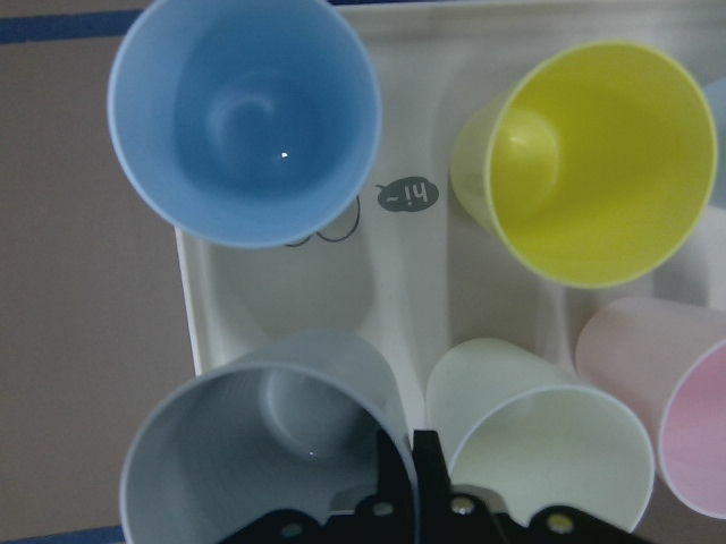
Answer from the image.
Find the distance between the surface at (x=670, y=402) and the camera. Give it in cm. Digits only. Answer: 18.2
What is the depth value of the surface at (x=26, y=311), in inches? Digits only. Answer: 9.3
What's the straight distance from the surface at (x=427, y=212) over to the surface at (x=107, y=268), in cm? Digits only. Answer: 14.7
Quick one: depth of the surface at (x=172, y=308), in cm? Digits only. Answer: 24.3
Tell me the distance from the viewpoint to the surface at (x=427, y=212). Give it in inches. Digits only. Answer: 9.7
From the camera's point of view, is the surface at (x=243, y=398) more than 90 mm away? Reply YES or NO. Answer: YES.
